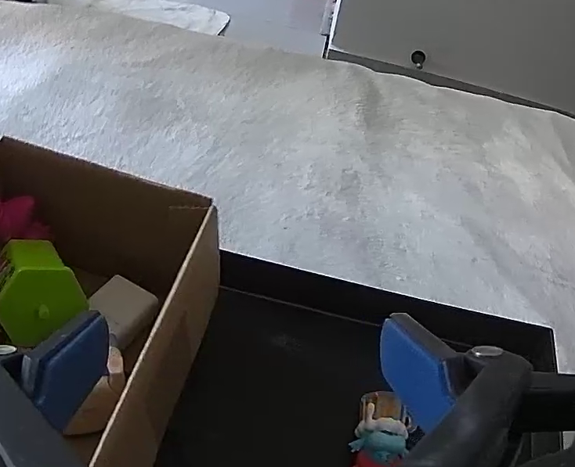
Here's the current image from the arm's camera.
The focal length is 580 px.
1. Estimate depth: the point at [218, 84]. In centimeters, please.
62.7 cm from the camera.
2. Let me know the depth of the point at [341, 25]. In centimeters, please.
It's about 159.3 cm away.
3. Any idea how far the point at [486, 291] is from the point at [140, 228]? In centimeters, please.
~27.7 cm
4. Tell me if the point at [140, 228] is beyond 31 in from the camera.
nope
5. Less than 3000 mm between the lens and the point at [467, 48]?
yep
